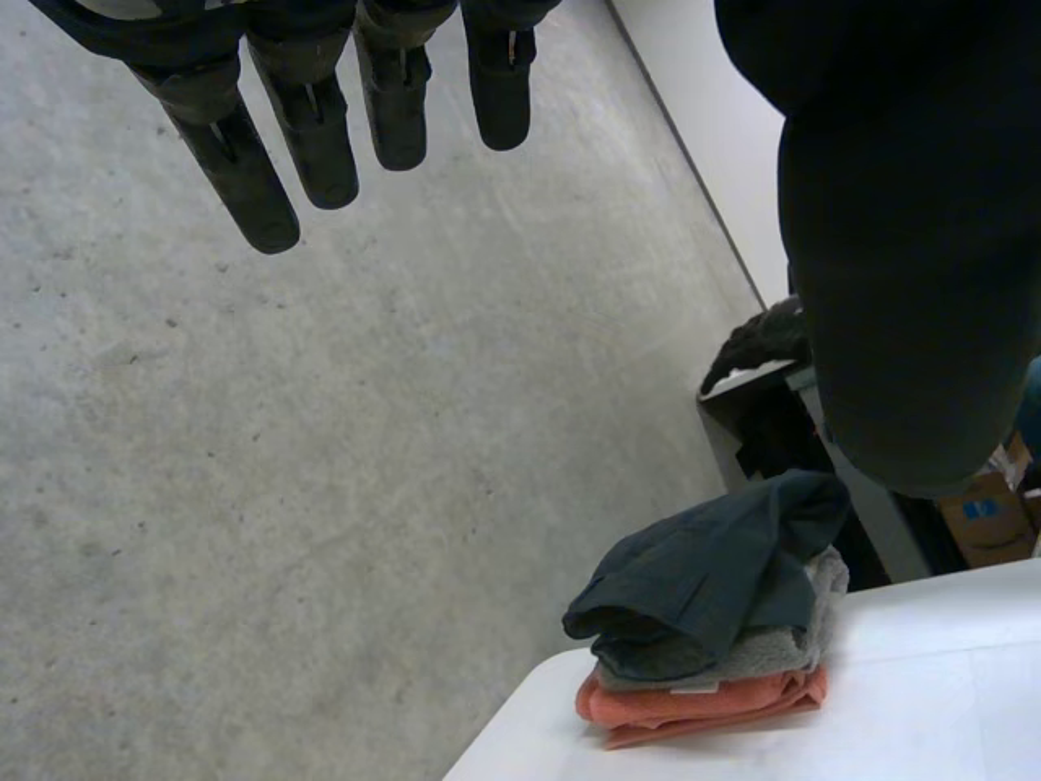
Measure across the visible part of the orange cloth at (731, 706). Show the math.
Real size ≈ 22.1 cm
Edge pixels: (578, 710), (818, 705)
Apparent size = sqrt((818 - 578)^2 + (710 - 705)^2) = 240 px
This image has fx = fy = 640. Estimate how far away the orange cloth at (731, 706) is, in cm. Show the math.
Distance from the camera = focal length * real size / apparent size = 640 * 22.1 / 240 = 58.9 cm
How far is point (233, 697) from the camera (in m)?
0.60
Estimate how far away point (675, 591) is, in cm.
51.5
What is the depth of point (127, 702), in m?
0.54
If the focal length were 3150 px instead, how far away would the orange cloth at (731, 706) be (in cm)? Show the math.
Distance from the camera = focal length * real size / apparent size = 3150 * 22.1 / 240 = 290.1 cm
